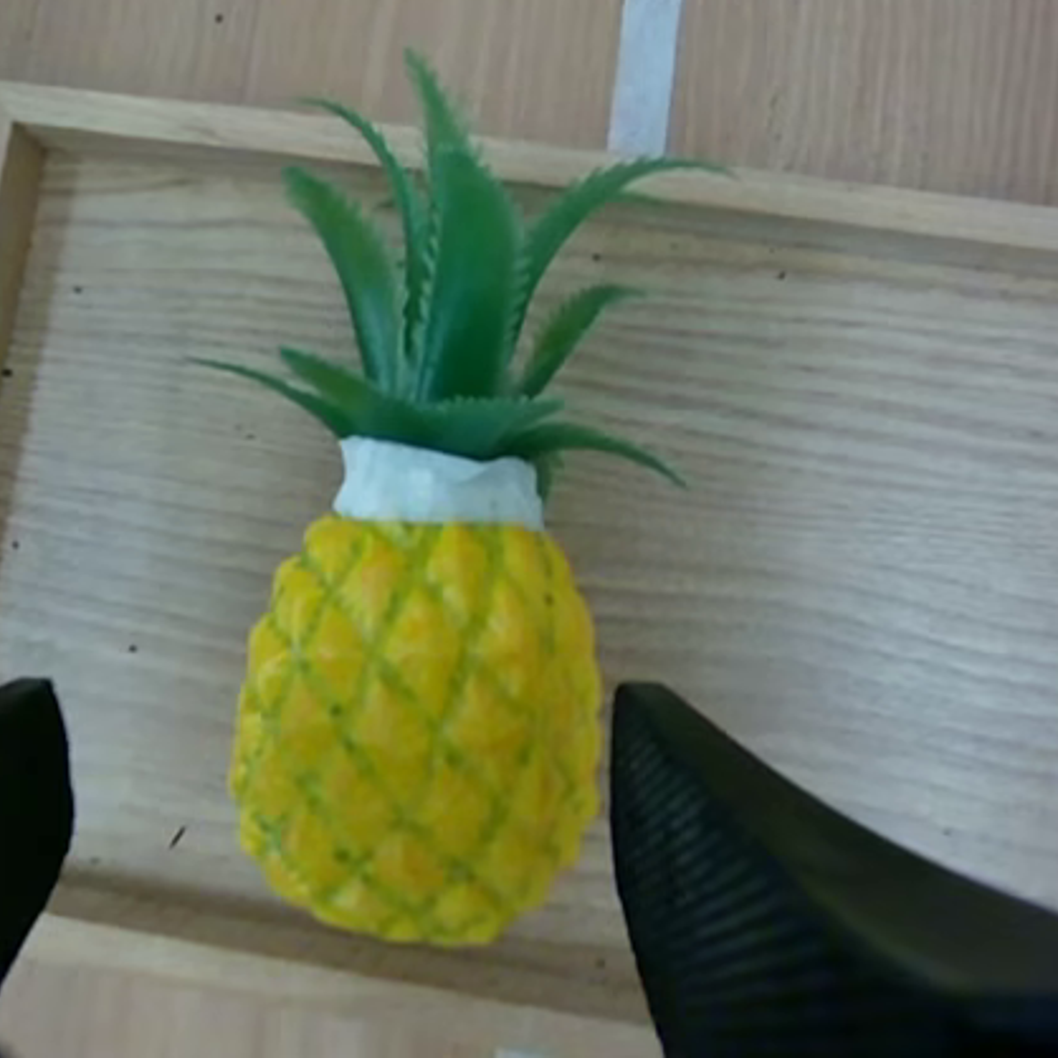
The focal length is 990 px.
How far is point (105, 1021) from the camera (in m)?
0.193
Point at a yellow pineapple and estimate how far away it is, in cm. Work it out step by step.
Location: (421, 717)
Opposite edges: (322, 919), (498, 183)
Apparent size = √((498 − 322)² + (919 − 183)²) = 757 px
Actual size ≈ 10.5 cm
Depth = focal length × actual size / apparent size = 990 × 10.5 / 757 = 13.7 cm
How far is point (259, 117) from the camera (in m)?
0.187
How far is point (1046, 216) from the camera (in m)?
0.175
